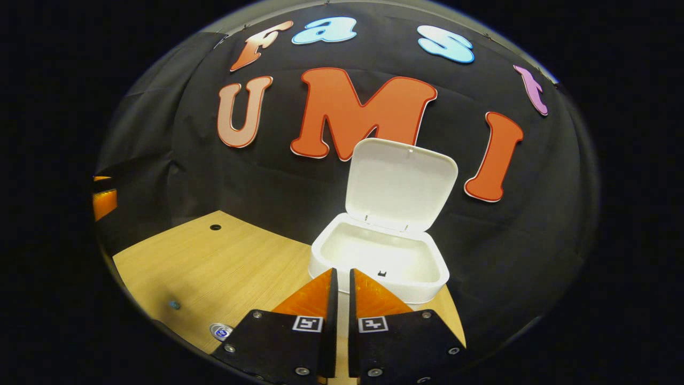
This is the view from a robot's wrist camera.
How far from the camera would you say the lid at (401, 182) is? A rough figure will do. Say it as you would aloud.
thirty-one centimetres
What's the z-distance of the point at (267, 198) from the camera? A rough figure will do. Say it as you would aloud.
fifty-eight centimetres
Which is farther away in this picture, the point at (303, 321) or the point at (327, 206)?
the point at (327, 206)
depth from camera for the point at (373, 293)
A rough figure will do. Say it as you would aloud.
ten centimetres
